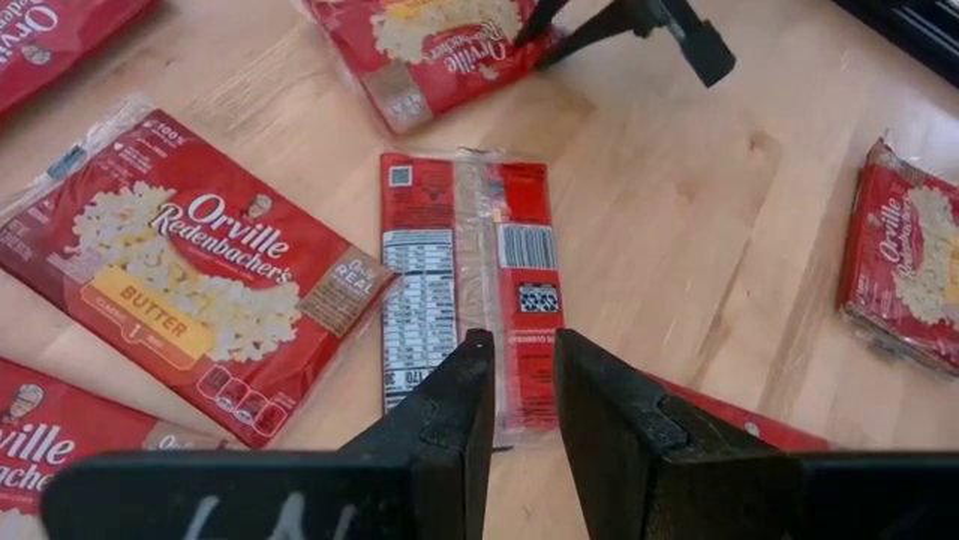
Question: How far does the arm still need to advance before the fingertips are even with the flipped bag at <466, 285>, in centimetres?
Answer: 14.5

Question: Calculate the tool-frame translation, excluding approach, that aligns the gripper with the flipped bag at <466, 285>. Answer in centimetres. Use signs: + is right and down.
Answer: -1.9, 3.9

